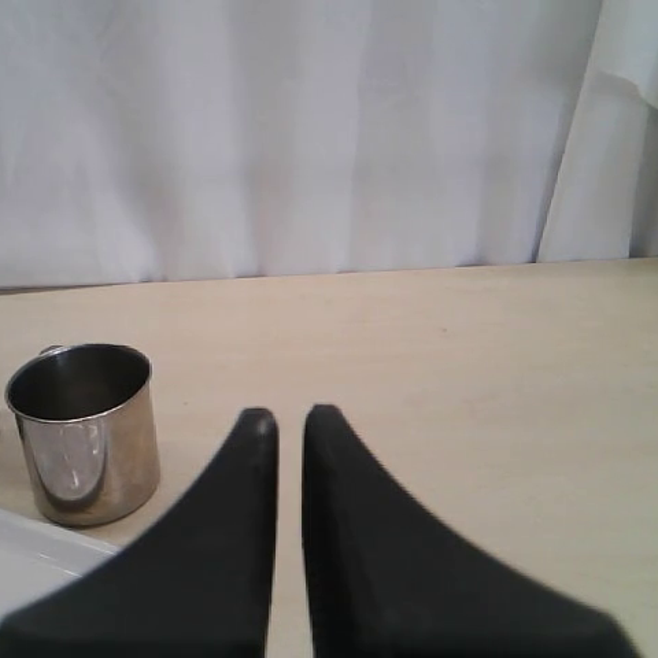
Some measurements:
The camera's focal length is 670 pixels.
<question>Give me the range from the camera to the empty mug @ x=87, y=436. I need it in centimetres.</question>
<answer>Roughly 37.2 centimetres from the viewpoint.</answer>
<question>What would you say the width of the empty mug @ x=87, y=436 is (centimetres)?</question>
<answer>Maybe 7.7 centimetres.</answer>
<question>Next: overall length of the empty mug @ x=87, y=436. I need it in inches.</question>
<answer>Estimated 4.3 inches.</answer>
